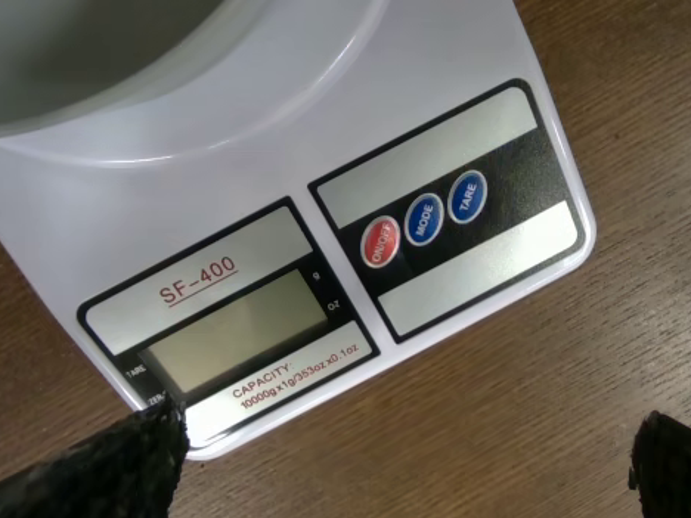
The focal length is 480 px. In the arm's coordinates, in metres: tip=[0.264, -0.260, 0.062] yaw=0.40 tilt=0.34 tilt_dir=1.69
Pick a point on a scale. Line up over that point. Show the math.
Scale: pixel (431, 295)
Going straight down, the gripper lands at: (398, 350)
Offset right in the picture ≈ 0.010 m
Offset up in the picture ≈ 0.018 m
Picture right, in the arm's axes = (cos(yaw), sin(yaw)) = (cos(0.40), sin(0.40)) = (0.921, 0.389)
Picture up, in the arm's axes = (-sin(yaw), cos(yaw)) = (-0.389, 0.921)
Move = offset right * picture right + offset up * picture up = 0.010 * (0.921, 0.389) + 0.018 * (-0.389, 0.921) = (0.002, 0.020) m
Target = tip + move = (0.264, -0.260) + (0.002, 0.020) = (0.266, -0.240) m
Length of the move = sqrt(0.002^2 + 0.020^2) = 0.02010 m
Lined up to begin with (within 0.02 m)? 0.02010 >= 0.02, so no
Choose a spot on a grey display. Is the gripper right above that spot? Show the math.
Grey display: pixel (234, 332)
Going straight down, the gripper lands at: (398, 350)
Offset right in the picture ≈ -0.049 m
Offset up in the picture ≈ 0.008 m
Picture right, in the arm's axes = (cos(yaw), sin(yaw)) = (cos(0.40), sin(0.40)) = (0.921, 0.389)
Picture up, in the arm's axes = (-sin(yaw), cos(yaw)) = (-0.389, 0.921)
Move = offset right * picture right + offset up * picture up = -0.049 * (0.921, 0.389) + 0.008 * (-0.389, 0.921) = (-0.048, -0.012) m
Target = tip + move = (0.264, -0.260) + (-0.048, -0.012) = (0.216, -0.272) m
Length of the move = sqrt((-0.048)^2 + (-0.012)^2) = 0.049 m
Lined up (within 0.02 m)? 0.049 >= 0.02, so no
